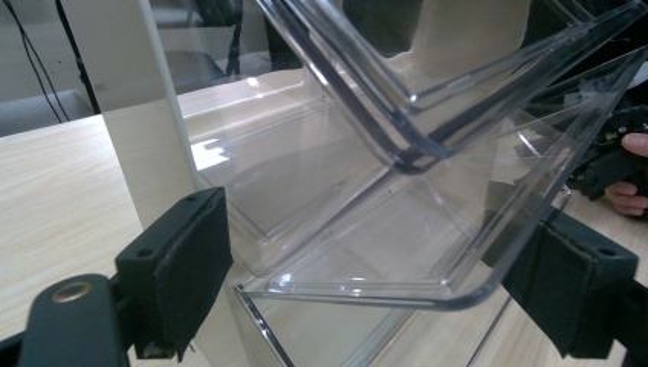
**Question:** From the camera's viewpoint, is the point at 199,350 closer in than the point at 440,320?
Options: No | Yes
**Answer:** Yes

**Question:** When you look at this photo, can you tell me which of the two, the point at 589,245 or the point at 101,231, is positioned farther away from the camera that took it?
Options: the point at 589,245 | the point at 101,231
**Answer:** the point at 101,231

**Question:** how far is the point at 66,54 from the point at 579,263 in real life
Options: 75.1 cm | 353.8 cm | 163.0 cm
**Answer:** 163.0 cm

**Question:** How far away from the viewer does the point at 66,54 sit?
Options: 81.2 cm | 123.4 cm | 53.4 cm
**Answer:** 123.4 cm

